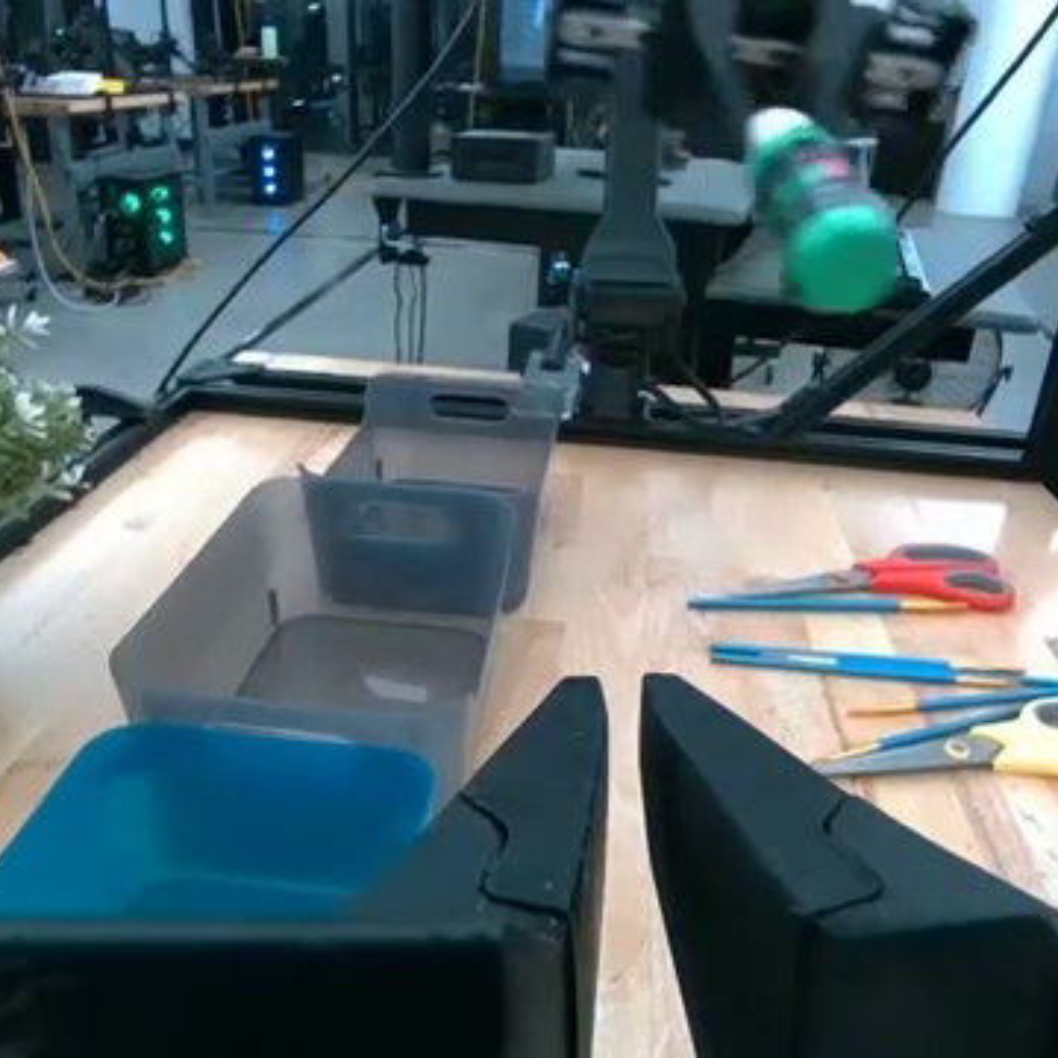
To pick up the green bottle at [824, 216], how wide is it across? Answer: About 3.1 centimetres.
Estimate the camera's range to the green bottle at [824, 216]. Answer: About 30.0 centimetres.
